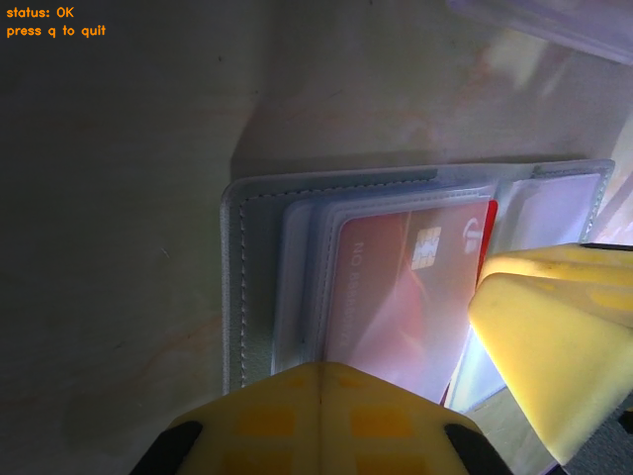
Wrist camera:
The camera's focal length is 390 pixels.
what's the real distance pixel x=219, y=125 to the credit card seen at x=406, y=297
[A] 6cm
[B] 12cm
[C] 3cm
[A] 6cm
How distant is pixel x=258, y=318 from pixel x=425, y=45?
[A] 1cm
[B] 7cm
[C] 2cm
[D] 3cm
[B] 7cm
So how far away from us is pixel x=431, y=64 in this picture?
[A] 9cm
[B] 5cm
[A] 9cm
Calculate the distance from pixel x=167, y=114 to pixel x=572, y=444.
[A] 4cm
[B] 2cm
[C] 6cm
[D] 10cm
[D] 10cm
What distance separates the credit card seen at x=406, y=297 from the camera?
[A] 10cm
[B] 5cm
[A] 10cm
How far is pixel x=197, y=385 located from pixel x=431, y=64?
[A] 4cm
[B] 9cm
[B] 9cm
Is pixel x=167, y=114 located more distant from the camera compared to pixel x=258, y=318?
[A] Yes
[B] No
[B] No
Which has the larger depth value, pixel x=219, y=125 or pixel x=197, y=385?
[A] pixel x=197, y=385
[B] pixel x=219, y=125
[A] pixel x=197, y=385
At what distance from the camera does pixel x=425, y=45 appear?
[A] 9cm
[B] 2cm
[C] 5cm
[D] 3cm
[A] 9cm
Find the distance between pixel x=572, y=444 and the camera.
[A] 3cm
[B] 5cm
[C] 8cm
[C] 8cm
